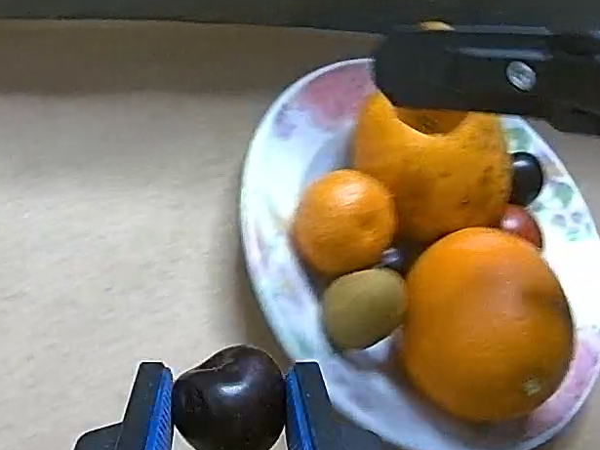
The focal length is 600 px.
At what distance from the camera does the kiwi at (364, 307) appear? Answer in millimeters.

It's 193 mm away.

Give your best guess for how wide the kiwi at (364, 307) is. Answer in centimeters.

My estimate is 2.9 cm.

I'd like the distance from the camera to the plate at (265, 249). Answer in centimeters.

It's 20.4 cm away.

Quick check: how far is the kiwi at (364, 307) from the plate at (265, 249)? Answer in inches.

1.5 in

